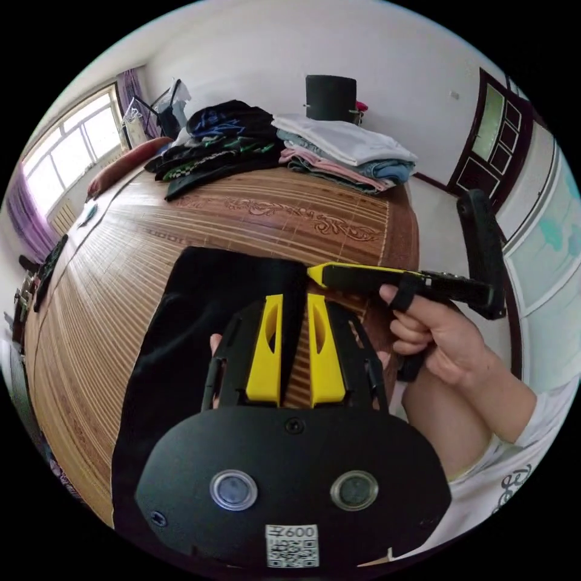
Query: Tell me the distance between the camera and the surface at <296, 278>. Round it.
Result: Around 17 centimeters.
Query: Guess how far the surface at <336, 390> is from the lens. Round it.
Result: Around 6 centimeters.
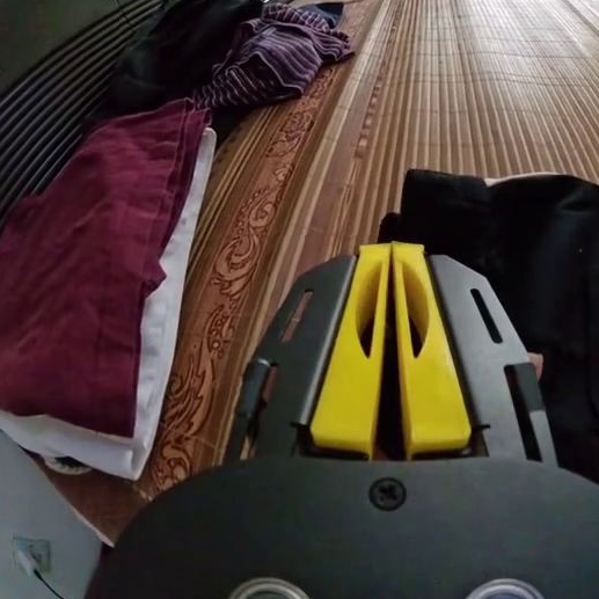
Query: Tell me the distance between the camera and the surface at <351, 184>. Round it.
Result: Around 45 centimeters.
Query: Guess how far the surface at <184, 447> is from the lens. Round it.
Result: Around 36 centimeters.
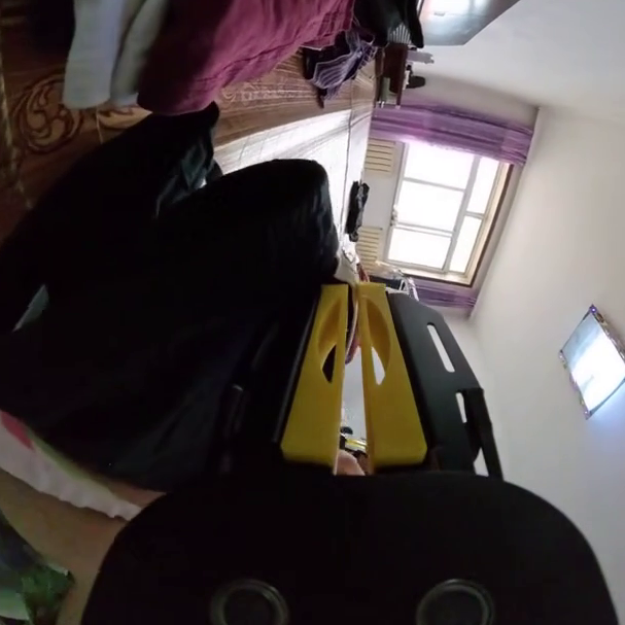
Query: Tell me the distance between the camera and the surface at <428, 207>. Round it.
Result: Around 626 centimeters.
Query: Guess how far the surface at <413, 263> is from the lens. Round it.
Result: Around 738 centimeters.
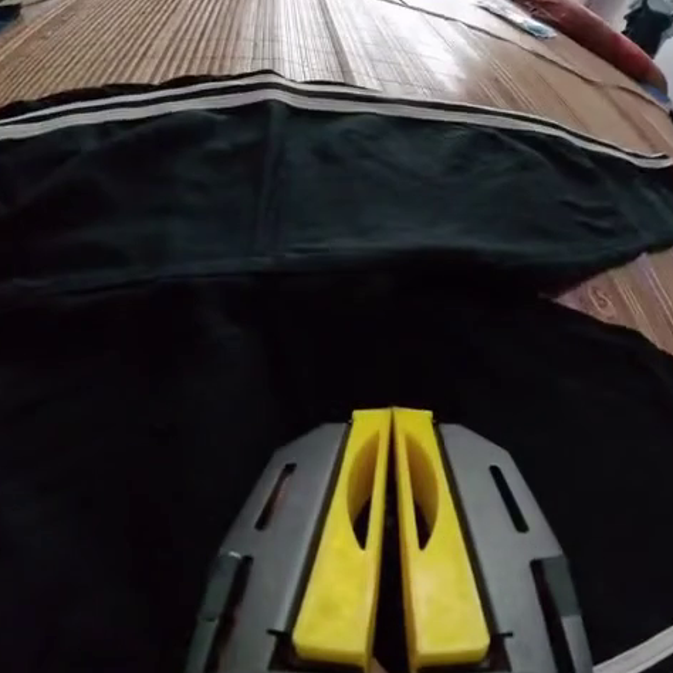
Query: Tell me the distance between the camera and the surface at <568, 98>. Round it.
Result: Around 95 centimeters.
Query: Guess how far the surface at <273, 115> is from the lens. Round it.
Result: Around 46 centimeters.
